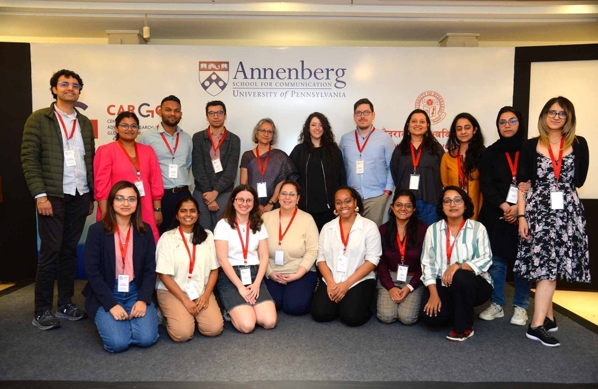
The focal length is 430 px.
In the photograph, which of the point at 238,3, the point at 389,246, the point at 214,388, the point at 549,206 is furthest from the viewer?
the point at 238,3

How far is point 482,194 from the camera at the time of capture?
346 centimetres

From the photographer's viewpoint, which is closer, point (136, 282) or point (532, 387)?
point (532, 387)

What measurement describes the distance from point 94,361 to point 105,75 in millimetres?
3179

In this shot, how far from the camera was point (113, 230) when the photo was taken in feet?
9.33

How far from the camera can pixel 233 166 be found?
3895mm

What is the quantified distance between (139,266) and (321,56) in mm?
2966

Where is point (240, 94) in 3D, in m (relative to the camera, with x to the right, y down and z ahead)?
(-0.64, -1.08, 4.68)

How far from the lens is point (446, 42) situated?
519 cm

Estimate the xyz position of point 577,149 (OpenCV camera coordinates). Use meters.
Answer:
(1.80, -0.29, 2.78)

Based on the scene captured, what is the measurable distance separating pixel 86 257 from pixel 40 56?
9.52ft

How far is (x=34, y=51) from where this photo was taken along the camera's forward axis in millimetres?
4527

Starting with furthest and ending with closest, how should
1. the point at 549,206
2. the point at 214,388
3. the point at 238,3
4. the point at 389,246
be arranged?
the point at 238,3
the point at 389,246
the point at 549,206
the point at 214,388

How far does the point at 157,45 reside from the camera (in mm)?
4637

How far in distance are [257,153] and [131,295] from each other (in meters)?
1.67

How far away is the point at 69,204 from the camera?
317 centimetres

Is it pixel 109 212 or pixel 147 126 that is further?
pixel 147 126

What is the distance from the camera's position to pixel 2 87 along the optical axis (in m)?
4.49

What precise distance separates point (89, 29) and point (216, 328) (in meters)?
3.99

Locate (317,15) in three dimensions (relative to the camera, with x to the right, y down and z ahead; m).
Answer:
(0.20, -1.91, 4.57)

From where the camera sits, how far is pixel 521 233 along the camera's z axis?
9.62ft

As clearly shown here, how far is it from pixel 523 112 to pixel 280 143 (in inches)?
105

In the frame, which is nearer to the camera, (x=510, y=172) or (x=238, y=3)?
(x=510, y=172)
